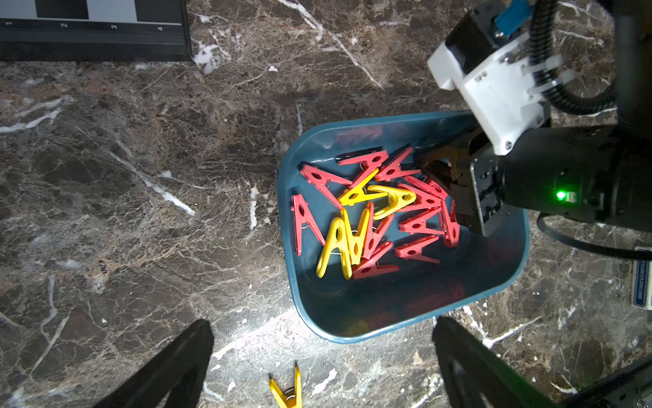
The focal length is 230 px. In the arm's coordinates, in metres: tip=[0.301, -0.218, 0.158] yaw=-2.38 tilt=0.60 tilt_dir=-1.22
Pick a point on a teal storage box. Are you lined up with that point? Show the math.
Teal storage box: pixel (405, 310)
Spot straight below the gripper: (292, 279)
Offset right in the picture ≈ 0.101 m
Offset up in the picture ≈ -0.034 m
Picture right, in the arm's axes = (cos(yaw), sin(yaw)) = (cos(-2.38), sin(-2.38)) = (-0.724, -0.690)
Picture up, in the arm's axes = (-sin(yaw), cos(yaw)) = (0.690, -0.724)
Move = offset right · picture right + offset up · picture up = 0.101 · (-0.724, -0.690) + (-0.034) · (0.690, -0.724) = (-0.097, -0.045) m
Target = tip + move = (0.301, -0.218) + (-0.097, -0.045) = (0.204, -0.263) m
Length of the move = √((-0.097)² + (-0.045)²) = 0.107 m
Lined up (within 0.02 m)? 0.107 ≥ 0.02, so no
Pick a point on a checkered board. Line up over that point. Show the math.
Checkered board: pixel (92, 28)
Spot straight below the gripper: (292, 279)
Offset right in the picture ≈ -0.151 m
Offset up in the picture ≈ 0.178 m
Picture right, in the arm's axes = (cos(yaw), sin(yaw)) = (cos(-2.38), sin(-2.38)) = (-0.724, -0.690)
Picture up, in the arm's axes = (-sin(yaw), cos(yaw)) = (0.690, -0.724)
Move = offset right · picture right + offset up · picture up = -0.151 · (-0.724, -0.690) + 0.178 · (0.690, -0.724) = (0.232, -0.025) m
Target = tip + move = (0.301, -0.218) + (0.232, -0.025) = (0.533, -0.243) m
Length of the move = √(0.232² + (-0.025)²) = 0.233 m
Already lined up (within 0.02 m)? 0.233 ≥ 0.02, so no
